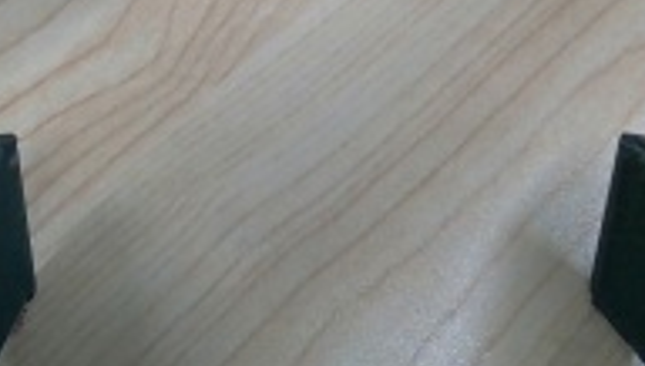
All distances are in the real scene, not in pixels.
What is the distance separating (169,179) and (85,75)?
0.92 inches

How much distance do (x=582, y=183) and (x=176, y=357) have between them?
0.066 m

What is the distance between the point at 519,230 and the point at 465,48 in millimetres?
33

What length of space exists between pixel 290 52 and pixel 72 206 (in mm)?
43

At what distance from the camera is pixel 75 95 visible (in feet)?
0.372

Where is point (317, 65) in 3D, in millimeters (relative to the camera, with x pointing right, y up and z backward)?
(-1, 19, -120)

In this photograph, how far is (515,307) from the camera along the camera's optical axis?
10.5 cm

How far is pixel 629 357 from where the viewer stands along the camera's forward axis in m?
0.103

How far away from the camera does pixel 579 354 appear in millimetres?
102

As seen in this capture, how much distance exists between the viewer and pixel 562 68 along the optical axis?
0.405 feet

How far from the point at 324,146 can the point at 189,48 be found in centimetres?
2.8

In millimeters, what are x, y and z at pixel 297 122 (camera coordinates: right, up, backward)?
(-4, 9, -115)

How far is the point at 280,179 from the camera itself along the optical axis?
0.361ft

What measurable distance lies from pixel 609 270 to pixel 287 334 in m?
0.043

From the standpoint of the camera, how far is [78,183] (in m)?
0.107

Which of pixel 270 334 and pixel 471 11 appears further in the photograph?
pixel 471 11

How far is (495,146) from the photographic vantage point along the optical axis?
4.56 inches

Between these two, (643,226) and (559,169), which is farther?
(559,169)

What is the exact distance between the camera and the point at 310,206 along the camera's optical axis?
109mm

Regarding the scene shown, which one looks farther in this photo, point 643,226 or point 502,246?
point 502,246

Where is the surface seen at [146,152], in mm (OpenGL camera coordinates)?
(-27, 5, -110)
